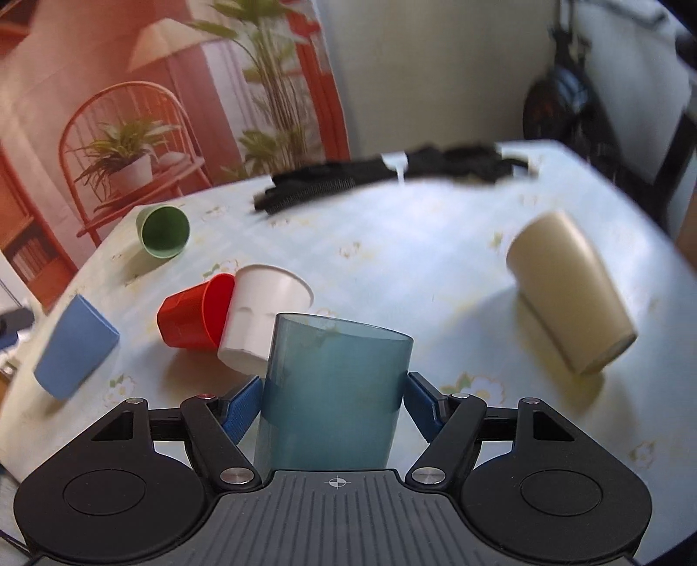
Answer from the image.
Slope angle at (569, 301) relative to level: 46°
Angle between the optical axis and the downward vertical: 47°
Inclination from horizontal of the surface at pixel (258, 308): 21°
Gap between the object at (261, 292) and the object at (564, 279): 150 millimetres
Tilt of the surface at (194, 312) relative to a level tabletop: 39°
